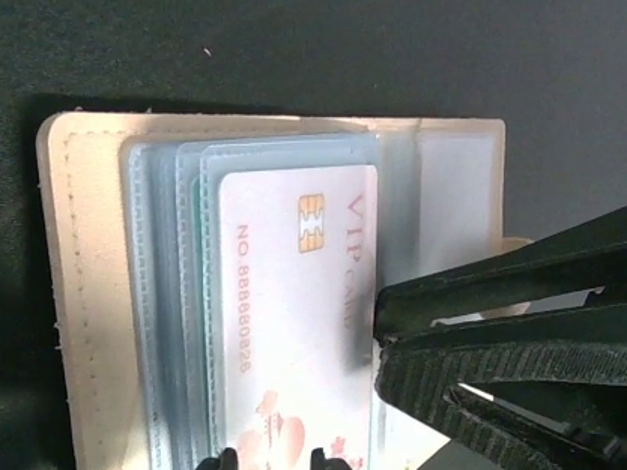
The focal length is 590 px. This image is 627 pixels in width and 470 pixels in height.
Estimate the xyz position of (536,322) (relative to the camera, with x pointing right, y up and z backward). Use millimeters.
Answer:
(45, -18, -123)

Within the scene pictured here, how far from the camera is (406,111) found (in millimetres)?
166

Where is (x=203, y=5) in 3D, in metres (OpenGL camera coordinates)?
(-0.021, 0.043, -0.112)

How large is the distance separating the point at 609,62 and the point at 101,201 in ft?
0.883

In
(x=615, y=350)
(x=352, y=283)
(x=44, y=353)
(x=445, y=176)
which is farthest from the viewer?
(x=445, y=176)

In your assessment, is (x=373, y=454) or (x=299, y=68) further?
(x=373, y=454)

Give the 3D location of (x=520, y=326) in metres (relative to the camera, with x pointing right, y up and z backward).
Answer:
(0.043, -0.019, -0.123)

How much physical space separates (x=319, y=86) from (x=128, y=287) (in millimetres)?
67

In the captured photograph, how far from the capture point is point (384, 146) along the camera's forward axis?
5.84 inches

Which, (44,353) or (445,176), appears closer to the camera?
(44,353)

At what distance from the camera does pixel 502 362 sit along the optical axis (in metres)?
0.122

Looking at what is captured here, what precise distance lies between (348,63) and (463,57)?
5.7cm

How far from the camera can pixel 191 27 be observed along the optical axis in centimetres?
11.0

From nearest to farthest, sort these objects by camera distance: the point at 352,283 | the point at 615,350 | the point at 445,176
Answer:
the point at 615,350 → the point at 352,283 → the point at 445,176

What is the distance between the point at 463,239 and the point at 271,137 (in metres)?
0.091

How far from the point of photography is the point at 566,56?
9.78 inches

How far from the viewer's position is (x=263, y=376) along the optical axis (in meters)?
0.114

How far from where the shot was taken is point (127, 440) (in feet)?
0.329

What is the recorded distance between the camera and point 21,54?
87 millimetres

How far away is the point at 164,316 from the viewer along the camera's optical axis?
102mm

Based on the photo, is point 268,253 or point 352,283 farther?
point 352,283

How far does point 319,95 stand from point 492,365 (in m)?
0.071

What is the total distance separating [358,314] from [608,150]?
0.219m
